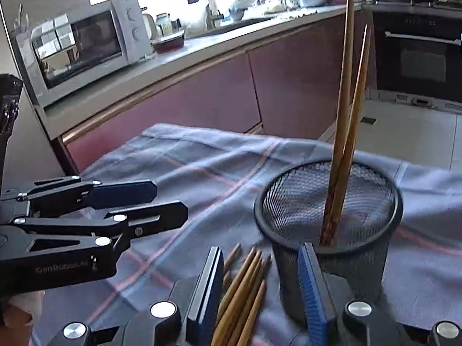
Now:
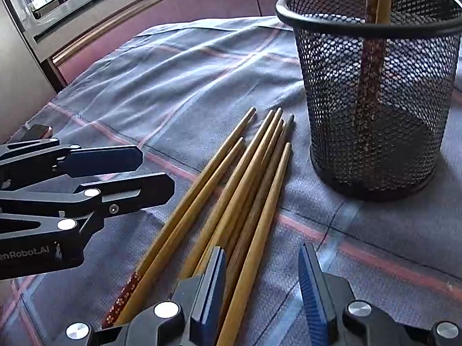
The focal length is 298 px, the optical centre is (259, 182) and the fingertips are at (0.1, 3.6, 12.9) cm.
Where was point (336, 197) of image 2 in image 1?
[294, 327]
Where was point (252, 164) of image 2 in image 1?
[236, 294]
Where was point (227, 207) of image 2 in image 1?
[215, 330]
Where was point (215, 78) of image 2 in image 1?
[210, 204]
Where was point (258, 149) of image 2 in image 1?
[242, 282]
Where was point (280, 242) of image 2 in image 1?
out of view
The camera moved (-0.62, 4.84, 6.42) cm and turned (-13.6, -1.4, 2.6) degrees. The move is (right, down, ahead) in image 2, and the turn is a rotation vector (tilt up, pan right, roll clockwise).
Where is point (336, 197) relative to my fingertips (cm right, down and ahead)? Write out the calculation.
In image 1: (294, 327)
Lens distortion: too large to triangulate
Depth by eye ≈ 15.7 cm
Right of the camera = (x - centre x) * depth / focal length = (336 - 259) * 15.7 / 298 = 4.1 cm
Down from the camera = (y - centre y) * depth / focal length = (197 - 182) * 15.7 / 298 = 0.8 cm
From the fingertips = (right, down, depth) - fingertips = (4.1, 0.8, 15.7) - (0.1, 3.6, 12.9) = (4.0, -2.8, 2.8) cm
Between the fingers? no
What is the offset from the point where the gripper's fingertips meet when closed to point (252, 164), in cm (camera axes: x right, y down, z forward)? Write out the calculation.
In image 1: (236, 294)
Lens distortion: too large to triangulate
Depth by eye ≈ 18.0 cm
Right of the camera = (x - centre x) * depth / focal length = (252 - 259) * 18.0 / 298 = -0.4 cm
Down from the camera = (y - centre y) * depth / focal length = (164 - 182) * 18.0 / 298 = -1.1 cm
From the fingertips = (right, down, depth) - fingertips = (-0.4, -1.1, 18.0) - (0.1, 3.6, 12.9) = (-0.5, -4.7, 5.1) cm
Between the fingers? no
